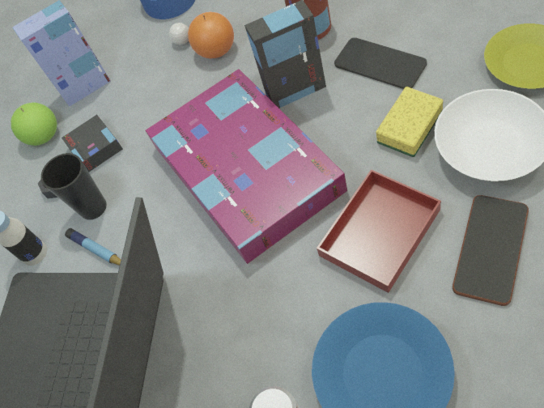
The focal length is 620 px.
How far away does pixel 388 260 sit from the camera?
878mm

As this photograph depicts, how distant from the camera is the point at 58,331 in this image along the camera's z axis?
912mm

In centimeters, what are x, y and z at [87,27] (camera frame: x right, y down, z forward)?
(-37.2, -35.6, 127.0)

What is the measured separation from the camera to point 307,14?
0.934 metres

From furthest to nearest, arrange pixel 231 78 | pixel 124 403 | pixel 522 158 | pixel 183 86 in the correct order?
pixel 183 86 > pixel 231 78 > pixel 522 158 > pixel 124 403

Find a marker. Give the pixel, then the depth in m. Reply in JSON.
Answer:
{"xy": [92, 246], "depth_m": 0.973}

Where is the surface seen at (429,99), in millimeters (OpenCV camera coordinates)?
(247, -163, 973)

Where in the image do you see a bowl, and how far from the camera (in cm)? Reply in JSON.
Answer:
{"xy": [494, 134], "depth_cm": 94.9}

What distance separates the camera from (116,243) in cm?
98.7

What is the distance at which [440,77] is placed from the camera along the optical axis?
1.031 meters

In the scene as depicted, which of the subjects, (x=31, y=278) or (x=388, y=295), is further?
(x=31, y=278)

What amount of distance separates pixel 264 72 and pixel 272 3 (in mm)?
280

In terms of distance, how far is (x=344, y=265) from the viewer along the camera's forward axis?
2.871 feet

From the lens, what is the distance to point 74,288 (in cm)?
94.5

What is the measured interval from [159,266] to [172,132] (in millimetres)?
240

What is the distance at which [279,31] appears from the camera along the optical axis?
0.931 metres

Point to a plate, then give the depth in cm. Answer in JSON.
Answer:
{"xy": [382, 360], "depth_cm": 80.7}

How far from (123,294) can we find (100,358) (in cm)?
7.7

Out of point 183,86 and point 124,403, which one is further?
point 183,86

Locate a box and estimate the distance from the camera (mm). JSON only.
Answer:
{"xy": [62, 53], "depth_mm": 1079}

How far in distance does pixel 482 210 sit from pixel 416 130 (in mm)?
159
